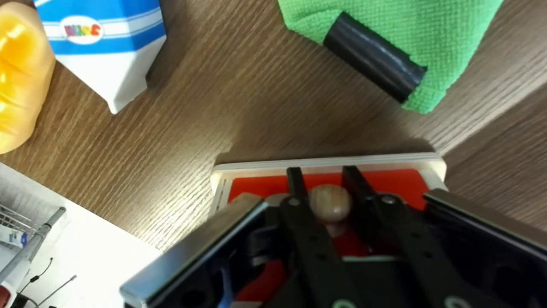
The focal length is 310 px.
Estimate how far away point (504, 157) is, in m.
0.196
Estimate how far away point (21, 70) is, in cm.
16.9
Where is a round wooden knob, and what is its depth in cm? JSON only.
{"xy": [329, 196], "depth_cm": 14.5}
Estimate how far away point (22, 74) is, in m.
0.171
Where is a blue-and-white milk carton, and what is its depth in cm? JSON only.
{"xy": [105, 33], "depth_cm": 13.3}
